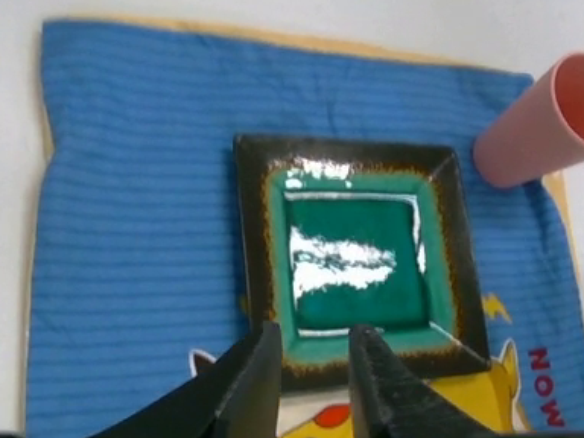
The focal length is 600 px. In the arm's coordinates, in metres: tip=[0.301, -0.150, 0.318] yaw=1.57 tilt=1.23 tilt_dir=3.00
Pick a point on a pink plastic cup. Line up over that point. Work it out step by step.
Pink plastic cup: at (531, 146)
Where the gripper would land: (174, 416)
Gap right in the picture ≈ 0.266 m
Gap up in the picture ≈ 0.219 m
Picture right, in the arm's axes = (cos(yaw), sin(yaw)) = (cos(1.57), sin(1.57)) = (0.001, 1.000)
Picture up, in the arm's axes = (-sin(yaw), cos(yaw)) = (-1.000, 0.001)
Move = gap right * picture right + gap up * picture up = 0.266 * (0.001, 1.000) + 0.219 * (-1.000, 0.001) = (-0.219, 0.266) m
Goal = tip + move = (0.301, -0.150) + (-0.219, 0.266) = (0.082, 0.116) m
Distance to move = sqrt((-0.219)^2 + 0.266^2) = 0.345 m
Lined up before the move (within 0.02 m)? 0.345 >= 0.02, so no
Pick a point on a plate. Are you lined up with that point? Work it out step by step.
Plate: at (355, 225)
Where the gripper would land: (174, 416)
Gap right in the picture ≈ 0.135 m
Gap up in the picture ≈ 0.158 m
Picture right, in the arm's axes = (cos(yaw), sin(yaw)) = (cos(1.57), sin(1.57)) = (0.001, 1.000)
Picture up, in the arm's axes = (-sin(yaw), cos(yaw)) = (-1.000, 0.001)
Move = gap right * picture right + gap up * picture up = 0.135 * (0.001, 1.000) + 0.158 * (-1.000, 0.001) = (-0.158, 0.135) m
Goal = tip + move = (0.301, -0.150) + (-0.158, 0.135) = (0.143, -0.015) m
Distance to move = sqrt((-0.158)^2 + 0.135^2) = 0.208 m
Lined up (within 0.02 m)? 0.208 >= 0.02, so no
